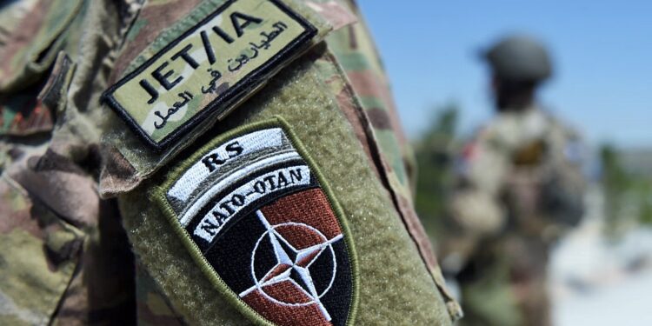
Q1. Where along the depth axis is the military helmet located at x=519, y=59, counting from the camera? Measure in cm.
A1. Close to 431.9 cm.

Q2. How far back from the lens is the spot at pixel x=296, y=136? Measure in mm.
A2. 1960 mm, roughly.

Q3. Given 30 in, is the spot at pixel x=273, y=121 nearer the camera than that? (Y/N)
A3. N

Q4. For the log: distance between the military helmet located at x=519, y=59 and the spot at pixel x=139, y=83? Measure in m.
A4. About 2.584 m apart.

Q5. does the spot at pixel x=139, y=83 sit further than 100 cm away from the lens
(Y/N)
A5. Y

